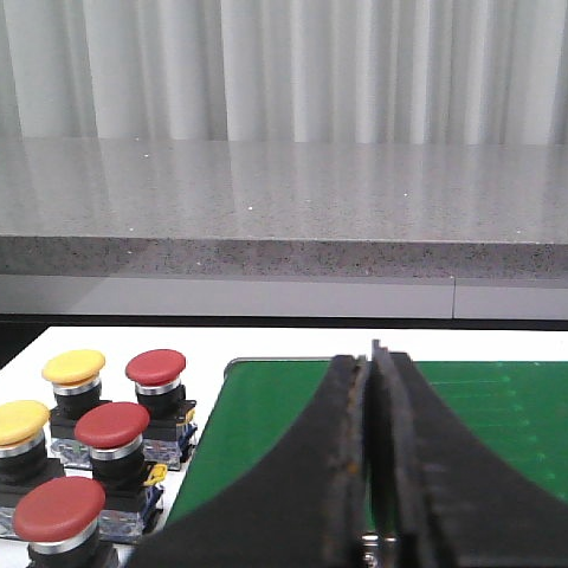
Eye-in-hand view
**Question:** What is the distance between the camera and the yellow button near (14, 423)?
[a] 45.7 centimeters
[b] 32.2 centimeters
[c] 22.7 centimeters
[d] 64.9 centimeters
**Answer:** b

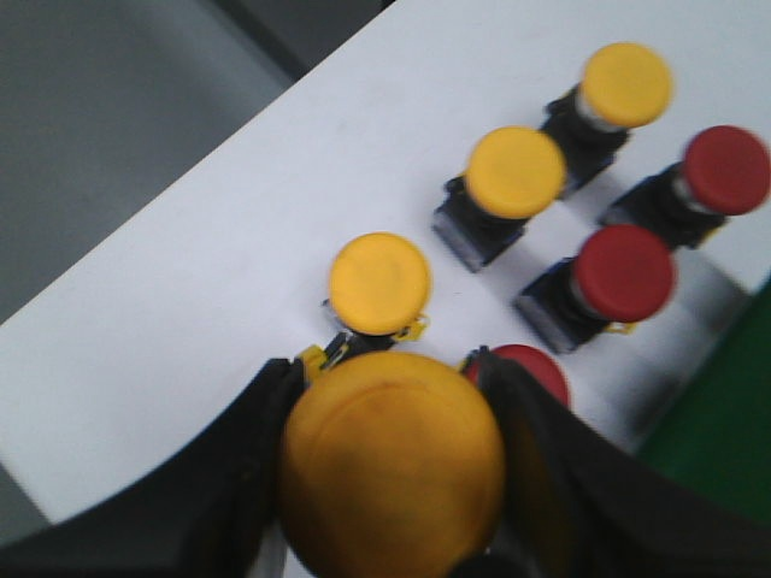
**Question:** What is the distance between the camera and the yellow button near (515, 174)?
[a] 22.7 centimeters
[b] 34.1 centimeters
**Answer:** a

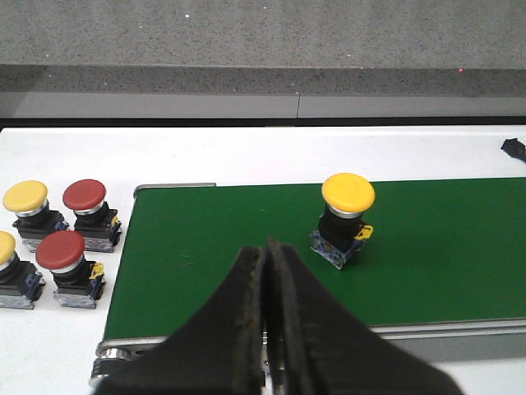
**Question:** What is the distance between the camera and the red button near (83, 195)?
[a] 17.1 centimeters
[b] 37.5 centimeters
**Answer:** b

